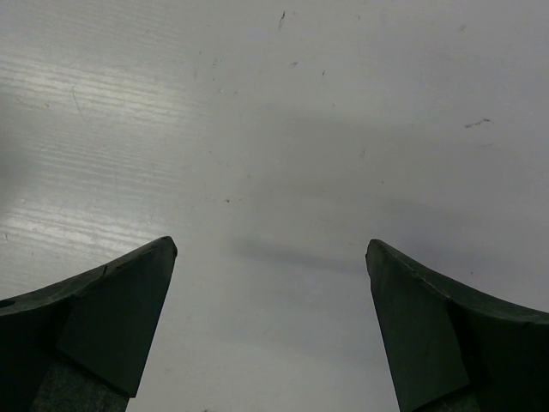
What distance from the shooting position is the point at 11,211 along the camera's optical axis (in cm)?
21.6

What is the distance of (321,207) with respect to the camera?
0.751 feet

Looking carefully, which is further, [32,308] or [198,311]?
[198,311]

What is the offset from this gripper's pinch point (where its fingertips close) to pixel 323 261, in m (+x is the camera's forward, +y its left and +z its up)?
(0.084, -0.035, -0.021)

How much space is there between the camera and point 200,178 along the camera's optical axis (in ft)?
0.73

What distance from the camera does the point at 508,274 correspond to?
9.61 inches

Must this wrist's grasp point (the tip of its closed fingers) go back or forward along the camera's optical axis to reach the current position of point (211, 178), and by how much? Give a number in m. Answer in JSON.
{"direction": "forward", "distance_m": 0.073}

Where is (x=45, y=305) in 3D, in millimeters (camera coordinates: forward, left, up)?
(74, 53, -23)

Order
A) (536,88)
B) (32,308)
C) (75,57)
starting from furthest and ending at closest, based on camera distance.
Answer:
(536,88), (75,57), (32,308)

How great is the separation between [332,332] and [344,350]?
0.02 metres

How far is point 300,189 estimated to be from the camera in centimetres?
22.7

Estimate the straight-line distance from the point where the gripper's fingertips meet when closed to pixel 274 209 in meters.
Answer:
0.08

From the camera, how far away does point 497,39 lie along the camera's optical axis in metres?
0.22

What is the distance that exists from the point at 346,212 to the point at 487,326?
17.0 cm

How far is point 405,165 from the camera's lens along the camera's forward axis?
229 millimetres

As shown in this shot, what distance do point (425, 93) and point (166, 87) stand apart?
6.69 inches

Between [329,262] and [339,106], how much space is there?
0.345 ft

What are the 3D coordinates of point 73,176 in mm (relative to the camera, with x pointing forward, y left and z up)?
(216, 135, 18)

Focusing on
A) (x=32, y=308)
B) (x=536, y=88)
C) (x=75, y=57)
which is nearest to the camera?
(x=32, y=308)

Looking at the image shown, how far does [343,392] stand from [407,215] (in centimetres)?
13.8

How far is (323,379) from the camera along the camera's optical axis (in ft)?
0.80

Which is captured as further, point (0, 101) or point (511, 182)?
point (511, 182)

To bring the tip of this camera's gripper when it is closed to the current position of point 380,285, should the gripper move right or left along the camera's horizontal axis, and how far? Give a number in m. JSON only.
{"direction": "right", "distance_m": 0.043}

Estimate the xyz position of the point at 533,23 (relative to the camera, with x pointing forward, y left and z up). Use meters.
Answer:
(0.223, -0.169, 0.121)

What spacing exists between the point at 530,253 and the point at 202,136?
248 millimetres

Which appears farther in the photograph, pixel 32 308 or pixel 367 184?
pixel 367 184

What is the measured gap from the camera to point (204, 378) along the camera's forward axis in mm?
239
